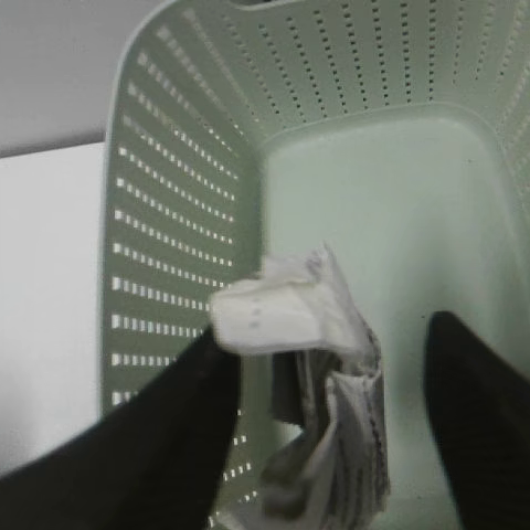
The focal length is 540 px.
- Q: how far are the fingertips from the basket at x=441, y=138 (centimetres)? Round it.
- Approximately 13cm
